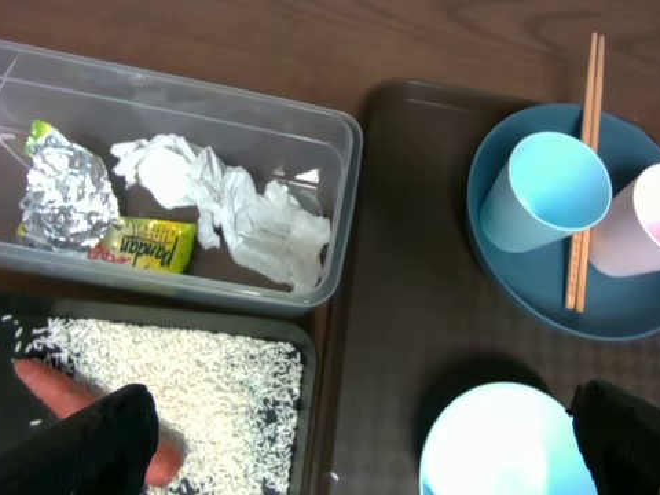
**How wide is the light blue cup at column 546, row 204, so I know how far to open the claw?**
approximately 3.6 inches

